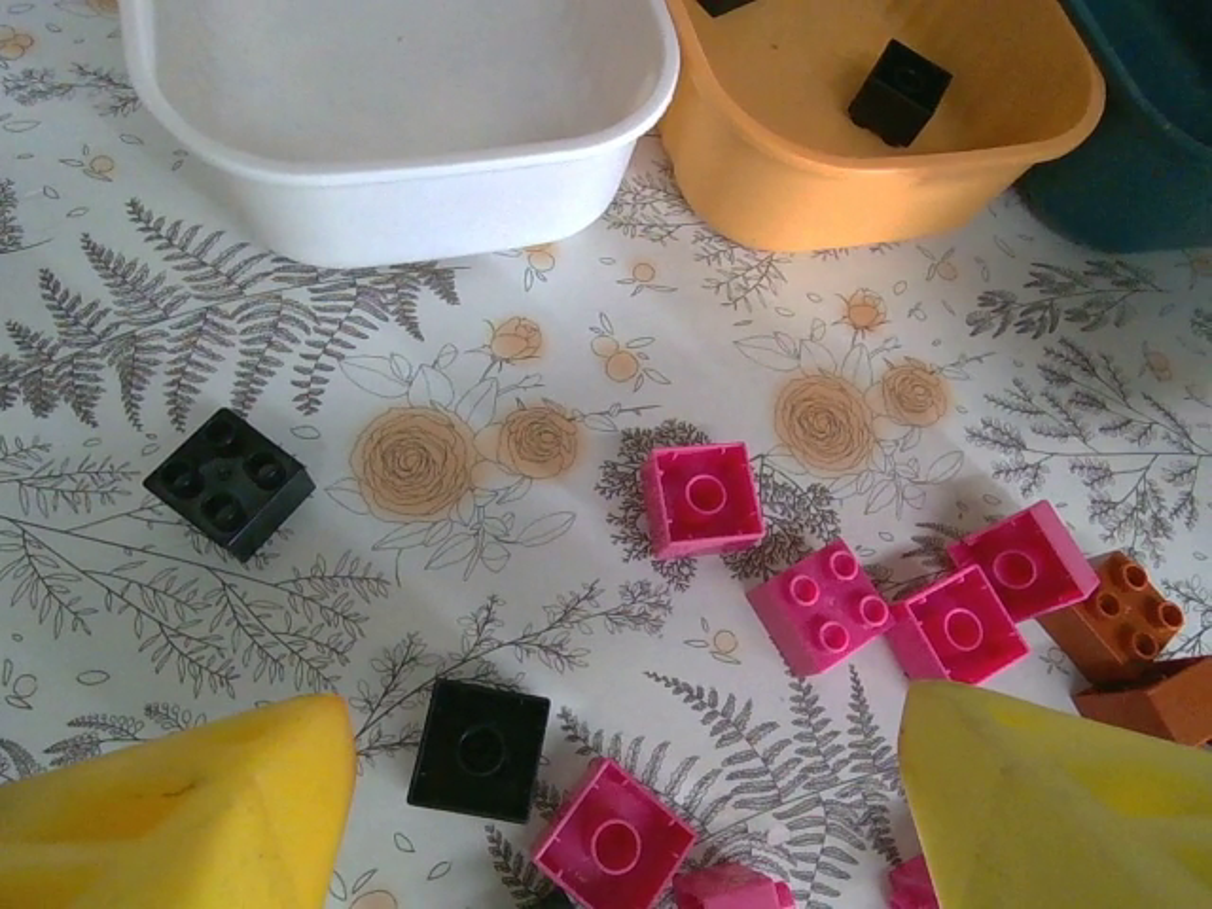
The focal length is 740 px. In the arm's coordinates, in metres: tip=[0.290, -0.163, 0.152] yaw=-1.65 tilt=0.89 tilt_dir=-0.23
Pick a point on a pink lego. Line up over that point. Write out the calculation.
Pink lego: at (610, 837)
Spot straight below the gripper: (545, 757)
Offset right in the image ≈ 0.018 m
Offset up in the image ≈ -0.020 m
Image right, in the arm's axes = (cos(yaw), sin(yaw)) = (cos(-1.65), sin(-1.65)) = (-0.079, -0.997)
Image up, in the arm's axes = (-sin(yaw), cos(yaw)) = (0.997, -0.079)
Move = offset right × image right + offset up × image up = 0.018 × (-0.079, -0.997) + (-0.020) × (0.997, -0.079) = (-0.021, -0.016) m
Goal = tip + move = (0.290, -0.163) + (-0.021, -0.016) = (0.269, -0.179) m
Distance to move = √((-0.021)² + (-0.016)²) = 0.026 m
Lined up already (within 0.02 m)? 0.026 ≥ 0.02, so no
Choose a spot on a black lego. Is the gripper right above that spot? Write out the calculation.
Black lego: at (478, 748)
Spot straight below the gripper: (545, 757)
Offset right in the image ≈ -0.018 m
Offset up in the image ≈ 0.003 m
Image right, in the arm's axes = (cos(yaw), sin(yaw)) = (cos(-1.65), sin(-1.65)) = (-0.079, -0.997)
Image up, in the arm's axes = (-sin(yaw), cos(yaw)) = (0.997, -0.079)
Move = offset right × image right + offset up × image up = -0.018 × (-0.079, -0.997) + 0.003 × (0.997, -0.079) = (0.004, 0.018) m
Goal = tip + move = (0.290, -0.163) + (0.004, 0.018) = (0.294, -0.145) m
Distance to move = √(0.004² + 0.018²) = 0.018 m
Lined up (within 0.02 m)? 0.018 < 0.02, so yes
